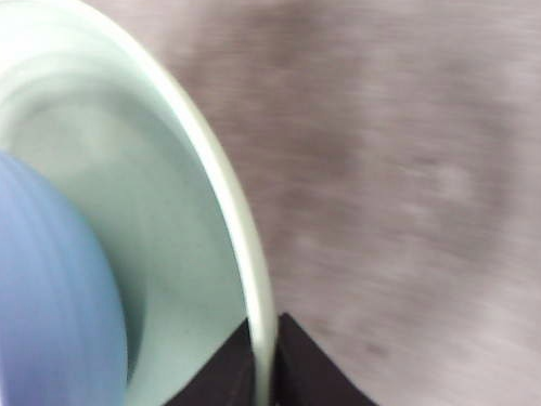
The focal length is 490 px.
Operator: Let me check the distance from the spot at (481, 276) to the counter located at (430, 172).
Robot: 45 mm.
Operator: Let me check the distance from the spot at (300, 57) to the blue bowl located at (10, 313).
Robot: 179 mm.
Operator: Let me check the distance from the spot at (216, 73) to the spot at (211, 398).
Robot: 206 mm.
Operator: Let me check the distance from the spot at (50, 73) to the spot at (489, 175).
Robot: 160 mm.
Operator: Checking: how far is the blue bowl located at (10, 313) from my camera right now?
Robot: 96 mm.
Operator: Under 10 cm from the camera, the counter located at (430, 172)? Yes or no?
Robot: No.
